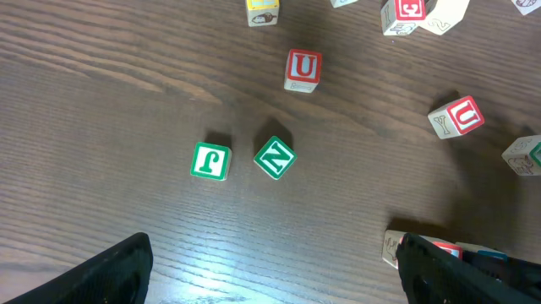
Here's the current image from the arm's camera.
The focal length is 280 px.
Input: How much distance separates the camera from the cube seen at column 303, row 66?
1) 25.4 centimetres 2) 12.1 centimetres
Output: 1
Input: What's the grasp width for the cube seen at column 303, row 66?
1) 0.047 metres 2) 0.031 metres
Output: 2
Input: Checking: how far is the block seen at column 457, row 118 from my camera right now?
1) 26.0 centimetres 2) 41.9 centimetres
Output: 1
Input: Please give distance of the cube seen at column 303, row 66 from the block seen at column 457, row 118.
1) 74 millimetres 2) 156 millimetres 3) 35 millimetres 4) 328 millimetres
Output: 2
